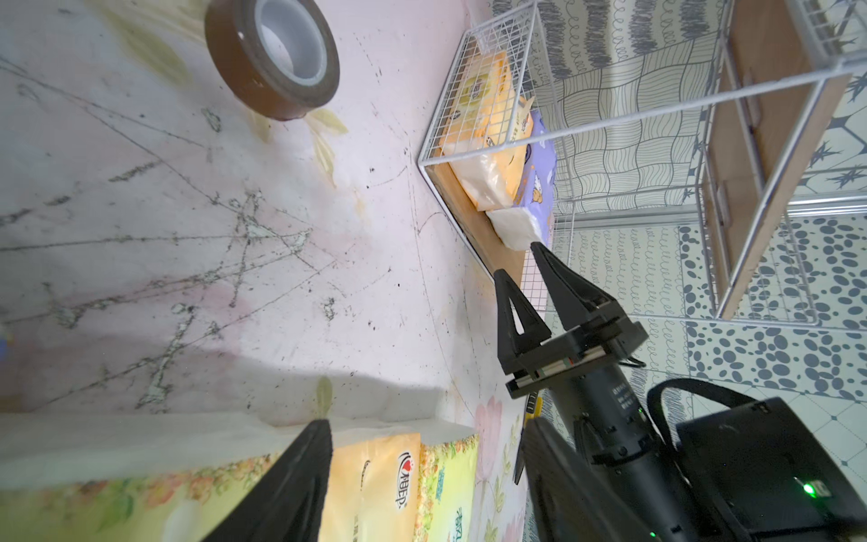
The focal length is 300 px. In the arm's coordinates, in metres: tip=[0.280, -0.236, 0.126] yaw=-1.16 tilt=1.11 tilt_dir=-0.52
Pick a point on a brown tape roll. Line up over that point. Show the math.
Brown tape roll: at (248, 40)
Spot straight below the gripper: (244, 383)
Error right in the image ≈ -0.023 m
Error up in the image ≈ 0.143 m
Image right, in the arm's axes = (cos(yaw), sin(yaw)) = (cos(-1.16), sin(-1.16)) = (0.399, -0.917)
Image up, in the arm's axes = (-sin(yaw), cos(yaw)) = (0.917, 0.399)
Move = error right * image right + error up * image up = -0.023 * (0.399, -0.917) + 0.143 * (0.917, 0.399) = (0.122, 0.078) m
Target = tip + move = (0.280, -0.236) + (0.122, 0.078) = (0.402, -0.158) m
Length of the move = sqrt(0.122^2 + 0.078^2) = 0.145 m
Lined up before the move (within 0.02 m)? 0.145 >= 0.02, so no
